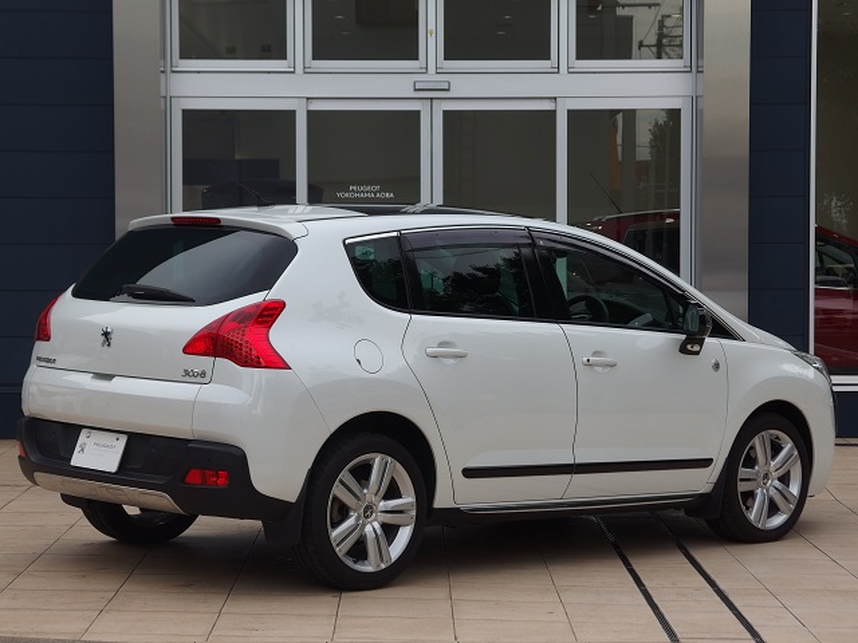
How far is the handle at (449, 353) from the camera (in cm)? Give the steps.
Edges: (425, 352), (467, 353)
Physical size ≈ 17.7 cm
Size in pixels = sqrt((467 - 425)^2 + (353 - 352)^2) = 42 px
Focal length ≈ 2110 px
Depth = focal length * physical size / size in pixels = 2110 * 17.7 / 42 = 889.2 cm
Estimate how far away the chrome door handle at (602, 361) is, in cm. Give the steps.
Edges: (582, 361), (617, 363)
Physical size ≈ 15.8 cm
Size in pixels = sqrt((617 - 582)^2 + (363 - 361)^2) = 35 px
Depth = focal length * physical size / size in pixels = 2110 * 15.8 / 35 = 952.5 cm
